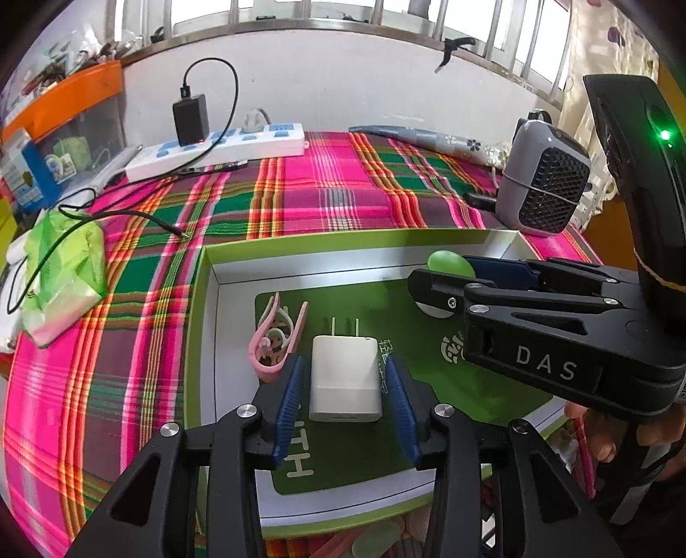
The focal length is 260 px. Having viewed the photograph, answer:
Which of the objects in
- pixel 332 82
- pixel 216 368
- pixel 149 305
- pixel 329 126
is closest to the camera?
pixel 216 368

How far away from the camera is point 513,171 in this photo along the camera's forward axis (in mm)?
204

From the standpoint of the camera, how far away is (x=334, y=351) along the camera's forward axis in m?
0.123

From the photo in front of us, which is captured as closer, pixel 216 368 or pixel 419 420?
pixel 419 420

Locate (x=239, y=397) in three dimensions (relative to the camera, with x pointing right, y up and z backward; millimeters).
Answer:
(-52, -54, -121)

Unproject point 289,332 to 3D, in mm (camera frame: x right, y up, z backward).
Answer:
(-27, -21, -134)

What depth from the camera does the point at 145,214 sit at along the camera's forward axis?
0.168 meters

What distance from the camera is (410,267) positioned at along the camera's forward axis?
188mm

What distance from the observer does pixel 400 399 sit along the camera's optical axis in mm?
88

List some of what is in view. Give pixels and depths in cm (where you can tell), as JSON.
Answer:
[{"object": "shallow green-rimmed box", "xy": [202, 301], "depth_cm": 12.8}, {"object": "grey heater", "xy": [544, 185], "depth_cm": 19.3}, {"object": "green tissue pack", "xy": [64, 266]}, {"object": "white power strip", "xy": [223, 150], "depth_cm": 27.0}, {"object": "pink clip", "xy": [275, 339], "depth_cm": 12.9}, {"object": "white plug charger", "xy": [345, 378], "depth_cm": 11.5}]

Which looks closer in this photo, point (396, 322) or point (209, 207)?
point (396, 322)

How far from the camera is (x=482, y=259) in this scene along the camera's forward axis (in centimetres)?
15.0

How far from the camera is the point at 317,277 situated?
0.174 m

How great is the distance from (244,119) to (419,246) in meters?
0.477

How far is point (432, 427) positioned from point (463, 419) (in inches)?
0.41

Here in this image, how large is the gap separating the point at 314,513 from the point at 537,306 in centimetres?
12.9

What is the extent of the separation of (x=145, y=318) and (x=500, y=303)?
0.661 ft

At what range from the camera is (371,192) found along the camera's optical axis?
246 millimetres
